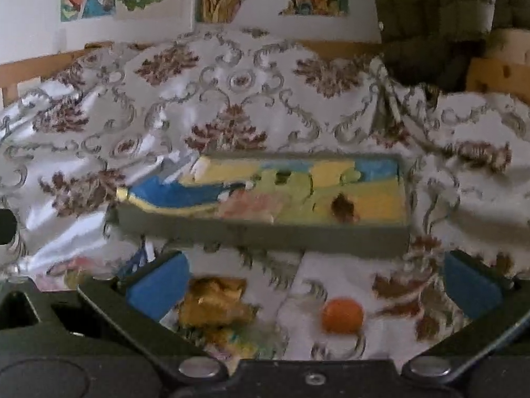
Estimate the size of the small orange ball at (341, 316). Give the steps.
Actual size ≈ 3.6 cm
Endpoints: (320, 316), (363, 316)
Apparent size = 363 - 320 = 43 px
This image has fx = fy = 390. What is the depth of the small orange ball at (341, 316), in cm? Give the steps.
Depth = focal length * actual size / apparent size = 390 * 3.6 / 43 = 32.7 cm
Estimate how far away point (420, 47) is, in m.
0.94
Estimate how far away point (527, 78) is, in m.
0.62
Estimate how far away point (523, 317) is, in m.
0.07
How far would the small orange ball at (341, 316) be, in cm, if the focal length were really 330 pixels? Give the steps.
Depth = focal length * actual size / apparent size = 330 * 3.6 / 43 = 27.6 cm
